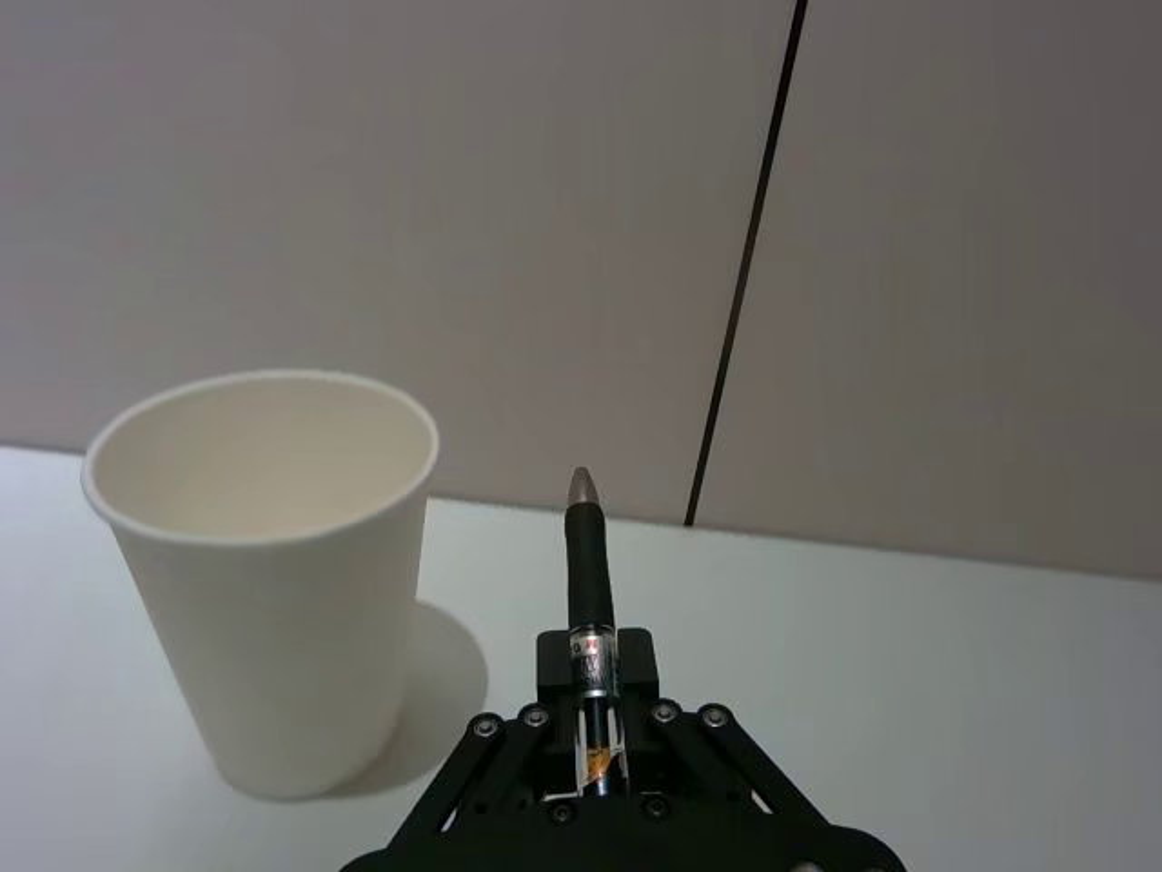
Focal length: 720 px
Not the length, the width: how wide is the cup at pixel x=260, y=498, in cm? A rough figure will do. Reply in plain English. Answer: The cup at pixel x=260, y=498 measures 8 cm across.
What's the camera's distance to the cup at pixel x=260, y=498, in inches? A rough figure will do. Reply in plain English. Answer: Along the camera's viewing axis, the cup at pixel x=260, y=498 is 9 in out.
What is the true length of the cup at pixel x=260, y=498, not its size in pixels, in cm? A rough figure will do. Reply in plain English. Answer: The real-world length of the cup at pixel x=260, y=498 comes to approximately 13 cm.
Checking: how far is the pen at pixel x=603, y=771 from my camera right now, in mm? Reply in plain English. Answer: From where the picture was taken, the pen at pixel x=603, y=771 is about 145 mm away.
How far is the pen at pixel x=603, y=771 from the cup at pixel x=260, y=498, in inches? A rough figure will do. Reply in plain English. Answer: The vector from the pen at pixel x=603, y=771 to the cup at pixel x=260, y=498 has a length of 6 in.
